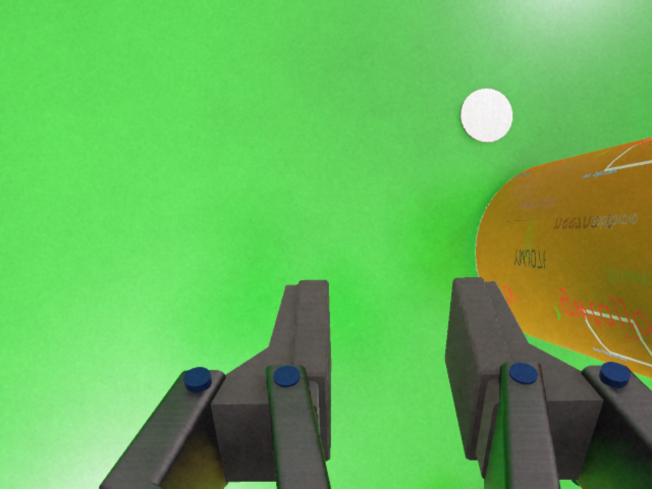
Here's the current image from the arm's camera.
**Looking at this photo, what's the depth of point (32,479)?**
20.7 cm

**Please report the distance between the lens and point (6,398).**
20.6 cm

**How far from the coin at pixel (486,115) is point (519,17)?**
3.9 cm

